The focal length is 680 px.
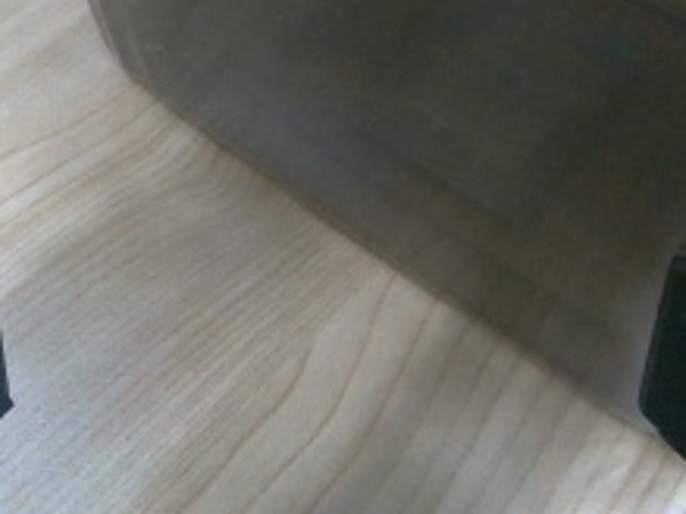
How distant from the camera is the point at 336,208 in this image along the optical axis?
0.16m

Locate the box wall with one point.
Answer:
[471,79]

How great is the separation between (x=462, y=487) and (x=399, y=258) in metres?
0.05

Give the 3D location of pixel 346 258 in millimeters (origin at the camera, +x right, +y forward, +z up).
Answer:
(0, 161, 0)

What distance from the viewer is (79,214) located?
156 mm

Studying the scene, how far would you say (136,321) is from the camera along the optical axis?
0.15m

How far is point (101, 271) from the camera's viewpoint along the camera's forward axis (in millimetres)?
151

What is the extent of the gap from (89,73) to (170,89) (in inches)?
1.05

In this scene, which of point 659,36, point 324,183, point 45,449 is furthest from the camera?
point 324,183

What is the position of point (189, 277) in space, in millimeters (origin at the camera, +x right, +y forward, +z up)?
(-35, 153, -5)

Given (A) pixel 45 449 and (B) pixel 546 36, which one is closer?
(B) pixel 546 36

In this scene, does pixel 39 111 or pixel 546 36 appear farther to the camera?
pixel 39 111

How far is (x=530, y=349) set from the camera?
0.16 m

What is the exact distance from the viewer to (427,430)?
14.6 centimetres

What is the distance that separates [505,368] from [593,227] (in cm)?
5.5

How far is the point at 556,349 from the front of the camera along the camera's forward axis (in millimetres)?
152

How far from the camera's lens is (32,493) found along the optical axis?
129mm

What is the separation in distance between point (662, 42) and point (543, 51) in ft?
0.04
